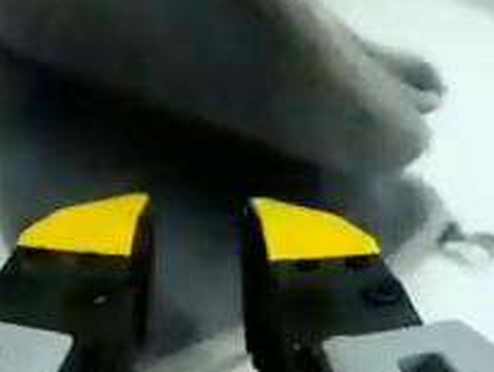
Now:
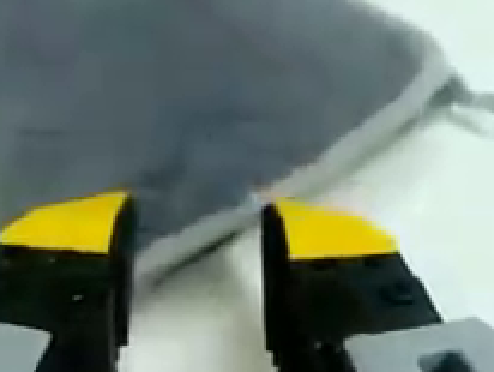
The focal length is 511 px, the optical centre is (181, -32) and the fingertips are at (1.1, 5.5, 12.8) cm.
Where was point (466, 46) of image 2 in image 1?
[463, 185]
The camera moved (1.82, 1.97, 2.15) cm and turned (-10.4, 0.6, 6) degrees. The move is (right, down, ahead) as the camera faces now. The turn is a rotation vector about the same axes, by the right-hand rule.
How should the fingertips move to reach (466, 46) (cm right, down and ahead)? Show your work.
Match in image 1: (463, 185)
Lens distortion: too large to triangulate
Estimated depth ≈ 26.6 cm
Right of the camera ≈ 16.8 cm
Down from the camera ≈ 4.6 cm
From the fingertips = (right, down, depth) - fingertips = (16.8, 4.6, 26.6) - (1.1, 5.5, 12.8) = (15.7, -0.9, 13.8) cm
Between the fingers? no
